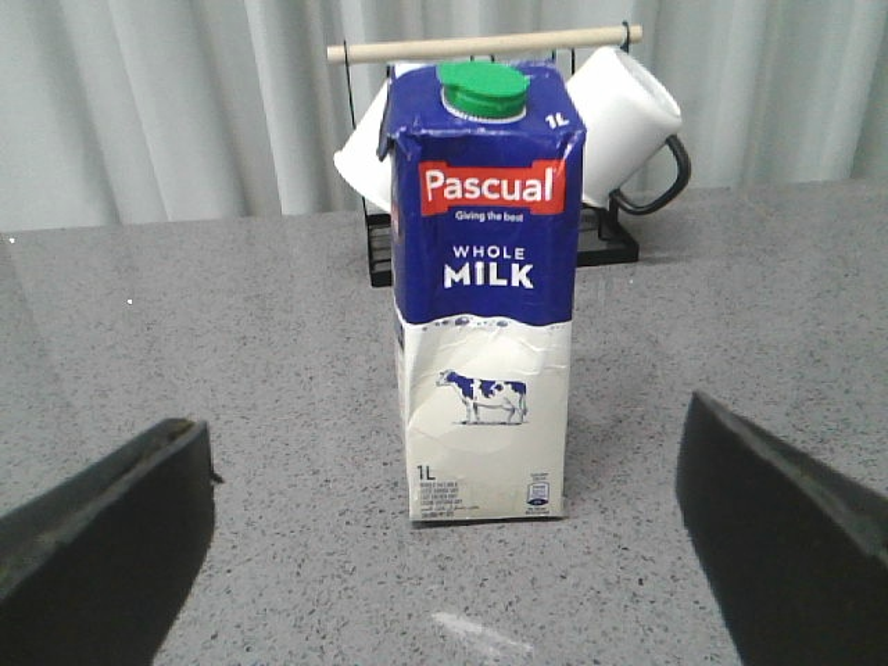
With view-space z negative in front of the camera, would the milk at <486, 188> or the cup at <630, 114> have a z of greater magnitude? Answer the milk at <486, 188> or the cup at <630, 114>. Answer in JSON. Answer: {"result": "the cup"}
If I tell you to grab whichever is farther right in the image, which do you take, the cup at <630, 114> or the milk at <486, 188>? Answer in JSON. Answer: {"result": "the cup"}
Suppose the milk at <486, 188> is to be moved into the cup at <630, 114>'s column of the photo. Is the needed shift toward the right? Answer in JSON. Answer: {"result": "yes"}
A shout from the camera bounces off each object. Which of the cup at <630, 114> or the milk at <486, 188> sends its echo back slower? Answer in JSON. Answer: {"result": "the cup"}
